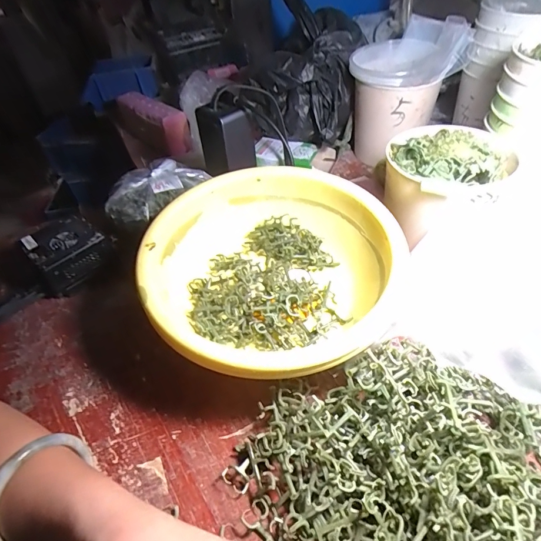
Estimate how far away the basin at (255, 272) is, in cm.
35.5
